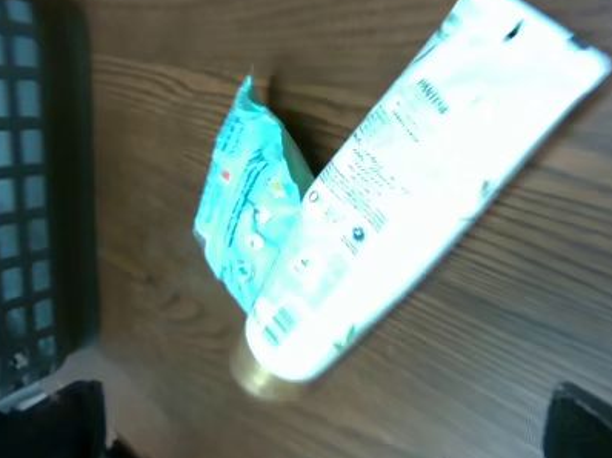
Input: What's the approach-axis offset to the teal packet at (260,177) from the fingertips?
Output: about 0.160 m
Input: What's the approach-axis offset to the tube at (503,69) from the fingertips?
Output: about 0.093 m
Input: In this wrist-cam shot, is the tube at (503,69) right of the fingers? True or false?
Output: true
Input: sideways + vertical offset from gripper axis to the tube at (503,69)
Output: 0.057 m right, then 0.051 m up
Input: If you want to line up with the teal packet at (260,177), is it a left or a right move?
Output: left
